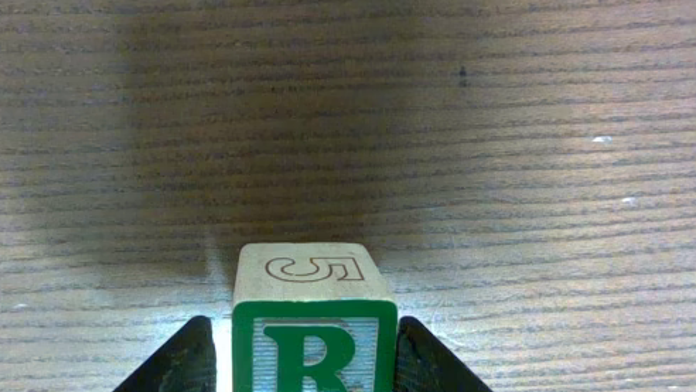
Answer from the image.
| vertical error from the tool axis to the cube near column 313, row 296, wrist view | 0.7 inches up |
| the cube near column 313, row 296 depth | 3.2 inches |
